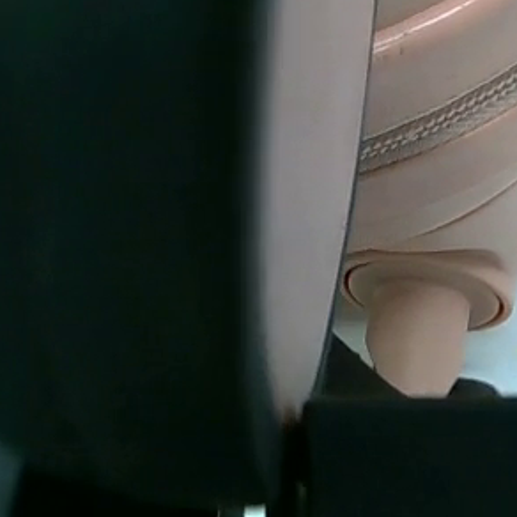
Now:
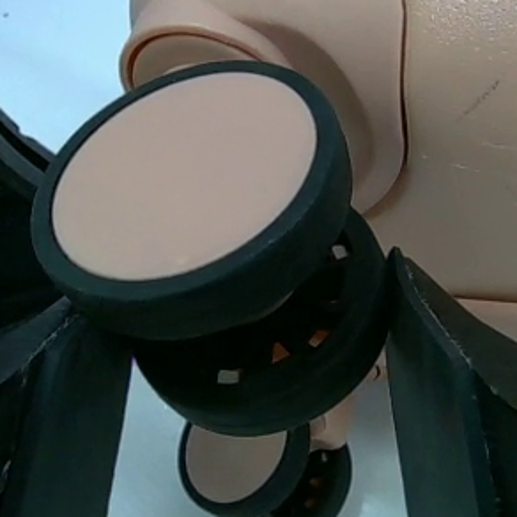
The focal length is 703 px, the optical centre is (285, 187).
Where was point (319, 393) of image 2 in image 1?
moved
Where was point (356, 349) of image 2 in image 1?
moved
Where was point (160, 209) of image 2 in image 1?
out of view
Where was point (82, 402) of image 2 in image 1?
on the gripper
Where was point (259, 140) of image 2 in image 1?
out of view
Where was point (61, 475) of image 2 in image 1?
on the gripper
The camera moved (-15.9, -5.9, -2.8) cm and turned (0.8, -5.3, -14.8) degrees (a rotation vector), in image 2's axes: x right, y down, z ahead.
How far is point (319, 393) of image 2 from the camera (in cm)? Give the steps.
Match in image 1: it moved, so can't triangulate
Estimated depth ≈ 11.8 cm
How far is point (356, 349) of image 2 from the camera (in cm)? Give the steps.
Match in image 1: it moved, so can't triangulate
Estimated depth ≈ 11.8 cm
